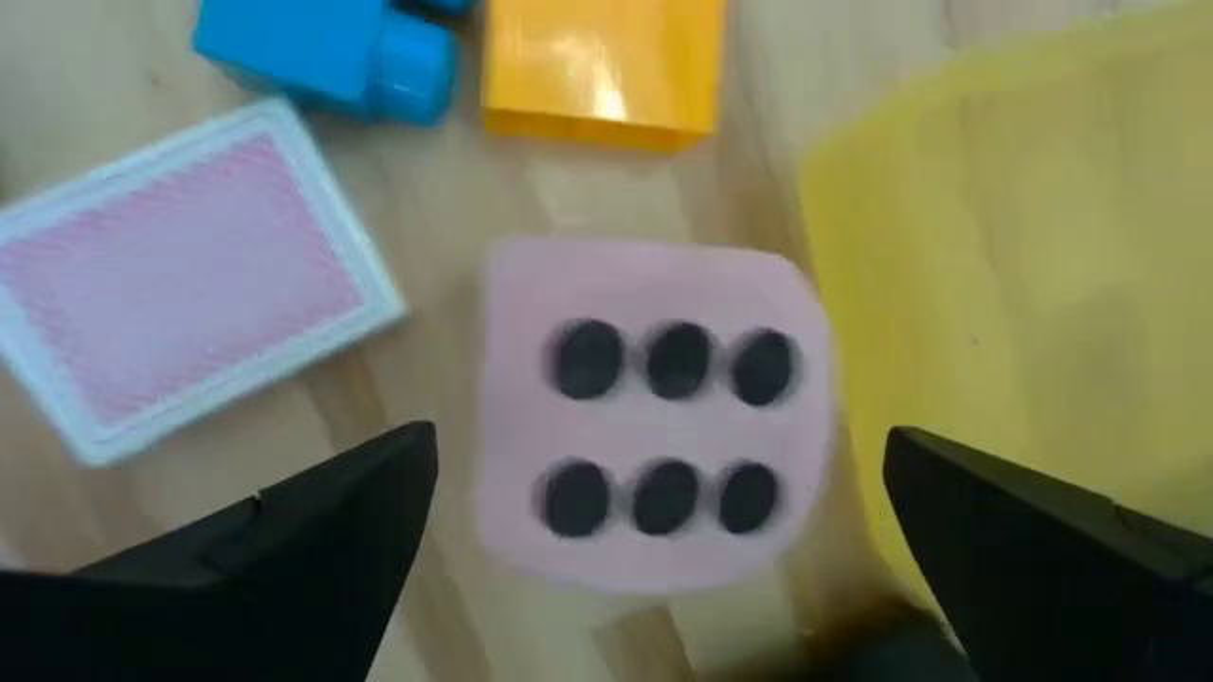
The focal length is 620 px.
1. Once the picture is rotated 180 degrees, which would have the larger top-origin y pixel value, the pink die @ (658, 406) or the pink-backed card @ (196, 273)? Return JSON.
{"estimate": "the pink-backed card"}
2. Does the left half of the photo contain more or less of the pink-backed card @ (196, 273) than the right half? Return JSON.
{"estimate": "more"}
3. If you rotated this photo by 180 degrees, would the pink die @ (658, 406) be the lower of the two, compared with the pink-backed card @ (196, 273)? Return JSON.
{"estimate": "no"}
